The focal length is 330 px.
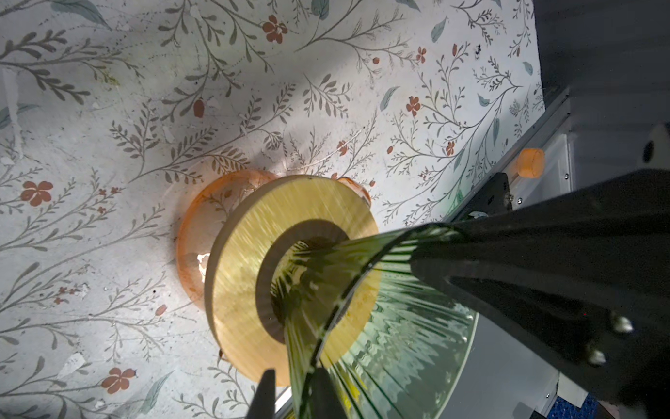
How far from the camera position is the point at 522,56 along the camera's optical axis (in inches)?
17.82

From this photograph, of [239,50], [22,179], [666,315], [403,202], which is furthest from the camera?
[403,202]

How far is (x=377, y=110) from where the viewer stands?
0.309 m

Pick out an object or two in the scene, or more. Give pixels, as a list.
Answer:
- ribbed glass dripper (382, 338)

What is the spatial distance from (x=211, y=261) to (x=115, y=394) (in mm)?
144

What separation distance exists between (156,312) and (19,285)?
0.077 m

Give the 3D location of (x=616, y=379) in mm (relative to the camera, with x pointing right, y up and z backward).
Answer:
(93, -53, -123)

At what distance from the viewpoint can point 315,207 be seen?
157mm

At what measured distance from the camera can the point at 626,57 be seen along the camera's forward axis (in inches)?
19.31

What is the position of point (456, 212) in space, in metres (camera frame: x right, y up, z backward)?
(0.144, -0.003, -0.418)

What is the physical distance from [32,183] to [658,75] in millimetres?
682

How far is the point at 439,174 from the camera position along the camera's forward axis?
38.5 cm

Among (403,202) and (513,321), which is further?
(403,202)

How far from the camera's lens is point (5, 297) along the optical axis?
157mm

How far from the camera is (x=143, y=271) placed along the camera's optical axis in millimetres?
201

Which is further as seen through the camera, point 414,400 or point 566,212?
point 414,400

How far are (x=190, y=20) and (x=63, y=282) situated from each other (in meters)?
0.169

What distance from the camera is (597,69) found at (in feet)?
1.707
